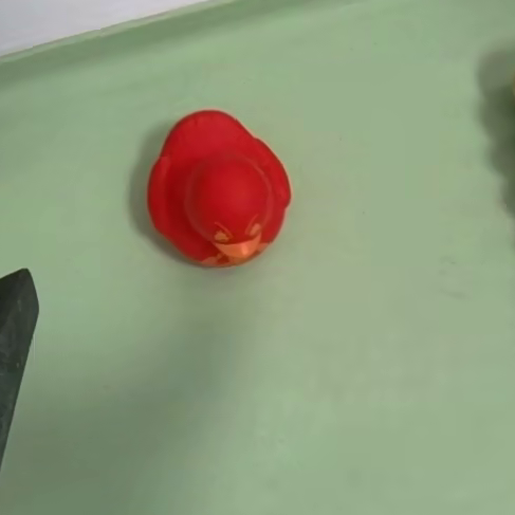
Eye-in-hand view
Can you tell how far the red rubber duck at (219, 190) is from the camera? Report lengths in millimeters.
199 mm
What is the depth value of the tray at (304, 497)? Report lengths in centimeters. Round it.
22 cm
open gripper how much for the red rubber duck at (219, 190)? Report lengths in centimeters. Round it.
5 cm
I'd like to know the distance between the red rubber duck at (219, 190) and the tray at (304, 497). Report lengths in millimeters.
102 mm
